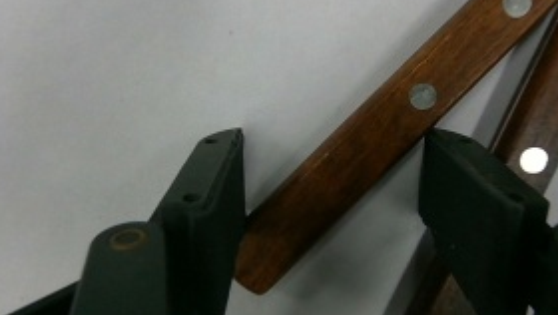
Of the surface at (511, 234) and the surface at (60, 26), the more distant from the viewpoint is the surface at (60, 26).
The distance from the camera to the surface at (415, 154) is 107 mm.
From the look of it, the surface at (335, 220) is 104 mm from the camera.
The camera is separated from the surface at (315, 194) by 103 mm.
The straight-line distance between the surface at (335, 220) and the surface at (415, 154) is 26 mm.
The surface at (142, 114) appears at a camera distance of 110 mm.
Seen from the camera, the surface at (6, 194) lies at a depth of 117 mm.
